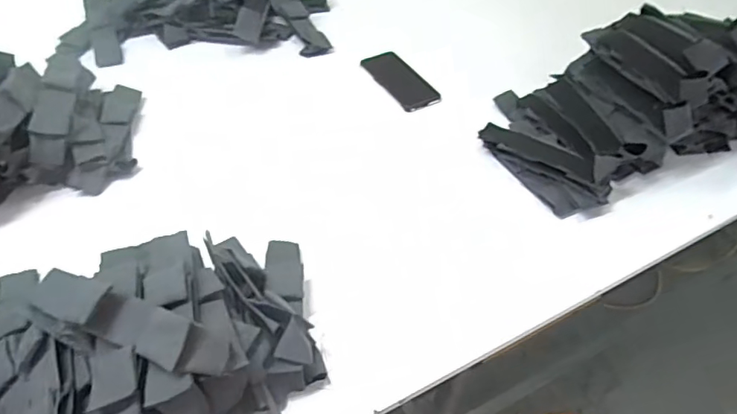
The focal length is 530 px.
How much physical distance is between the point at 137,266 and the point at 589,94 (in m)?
0.778

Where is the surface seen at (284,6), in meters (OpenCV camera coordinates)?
(-0.183, -0.434, 1.144)

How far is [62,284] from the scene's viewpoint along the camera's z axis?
535 millimetres

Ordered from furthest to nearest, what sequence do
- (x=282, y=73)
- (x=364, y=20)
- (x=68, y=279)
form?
(x=364, y=20), (x=282, y=73), (x=68, y=279)

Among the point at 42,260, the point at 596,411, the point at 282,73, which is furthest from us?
the point at 596,411

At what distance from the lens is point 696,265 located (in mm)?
1725

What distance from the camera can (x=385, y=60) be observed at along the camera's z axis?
1.056m

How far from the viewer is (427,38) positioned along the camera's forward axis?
3.571ft

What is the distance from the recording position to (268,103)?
3.180ft

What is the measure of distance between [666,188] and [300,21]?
75.0 centimetres

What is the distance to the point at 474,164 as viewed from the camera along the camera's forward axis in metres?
0.855

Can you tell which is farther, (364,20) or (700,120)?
(364,20)

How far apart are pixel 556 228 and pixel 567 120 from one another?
0.230 meters

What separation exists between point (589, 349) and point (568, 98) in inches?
33.32

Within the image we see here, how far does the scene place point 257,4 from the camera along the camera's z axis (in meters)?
1.109

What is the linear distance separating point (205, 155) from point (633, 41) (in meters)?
0.742

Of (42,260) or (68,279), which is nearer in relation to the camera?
(68,279)

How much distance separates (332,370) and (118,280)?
0.251 m

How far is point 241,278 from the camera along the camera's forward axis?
604 mm

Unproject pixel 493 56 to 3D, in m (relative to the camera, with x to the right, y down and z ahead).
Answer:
(0.247, -0.297, 1.042)

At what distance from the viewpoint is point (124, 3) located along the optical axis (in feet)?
3.444

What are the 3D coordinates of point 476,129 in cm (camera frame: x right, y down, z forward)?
(18.2, -13.0, 89.4)
